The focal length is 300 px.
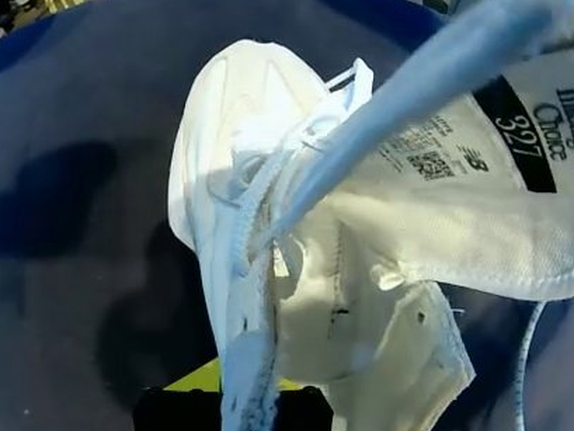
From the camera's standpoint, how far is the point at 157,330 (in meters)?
0.162

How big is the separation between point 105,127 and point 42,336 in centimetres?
16.2

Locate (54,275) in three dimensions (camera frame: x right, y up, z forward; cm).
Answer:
(-15.9, -3.9, 15.5)

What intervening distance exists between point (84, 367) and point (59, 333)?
0.099ft

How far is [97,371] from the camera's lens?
0.488 ft

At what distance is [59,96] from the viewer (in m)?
0.177

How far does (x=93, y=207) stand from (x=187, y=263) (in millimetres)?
77

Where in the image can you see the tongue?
(490, 170)

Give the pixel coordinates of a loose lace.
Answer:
[519, 382]

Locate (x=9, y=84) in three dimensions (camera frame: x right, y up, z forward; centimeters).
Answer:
(-25.5, 14.0, 17.0)

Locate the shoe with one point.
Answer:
(251, 155)

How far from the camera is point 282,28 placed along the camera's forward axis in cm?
21.8

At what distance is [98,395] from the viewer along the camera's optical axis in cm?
14.5

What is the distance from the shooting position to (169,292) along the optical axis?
16.8 centimetres

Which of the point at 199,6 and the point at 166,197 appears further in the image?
the point at 199,6

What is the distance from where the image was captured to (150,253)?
170 mm

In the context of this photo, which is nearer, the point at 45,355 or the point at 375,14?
the point at 45,355

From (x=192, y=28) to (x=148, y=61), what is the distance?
1.90 inches

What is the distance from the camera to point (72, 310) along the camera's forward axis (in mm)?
153

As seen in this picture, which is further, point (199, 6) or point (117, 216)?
point (199, 6)
